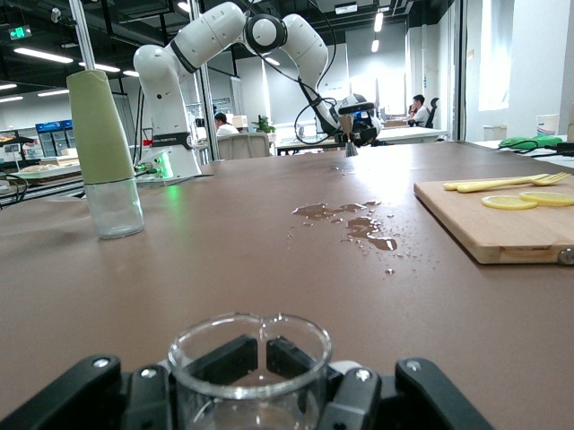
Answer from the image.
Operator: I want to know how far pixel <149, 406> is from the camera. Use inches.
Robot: Estimated at 3.8 inches.
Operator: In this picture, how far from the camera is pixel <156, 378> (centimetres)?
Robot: The depth is 10.8 centimetres.
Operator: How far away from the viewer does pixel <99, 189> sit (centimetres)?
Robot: It's roughly 49.6 centimetres from the lens.
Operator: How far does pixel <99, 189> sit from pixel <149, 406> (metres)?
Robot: I get 0.470 metres.
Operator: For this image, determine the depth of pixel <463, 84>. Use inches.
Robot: Somewhere near 58.0 inches.
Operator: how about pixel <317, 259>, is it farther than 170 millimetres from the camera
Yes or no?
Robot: yes
